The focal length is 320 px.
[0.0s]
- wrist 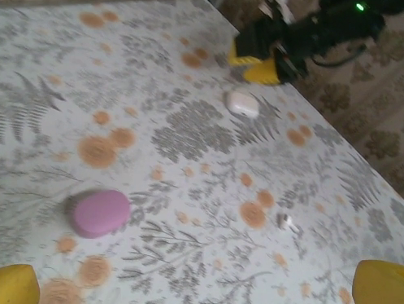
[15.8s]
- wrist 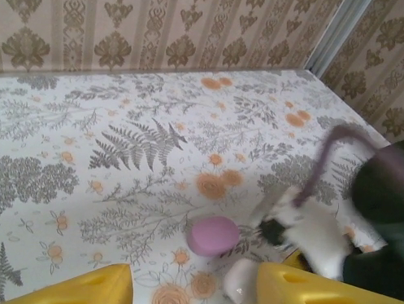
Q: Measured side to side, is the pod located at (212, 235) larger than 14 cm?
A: no
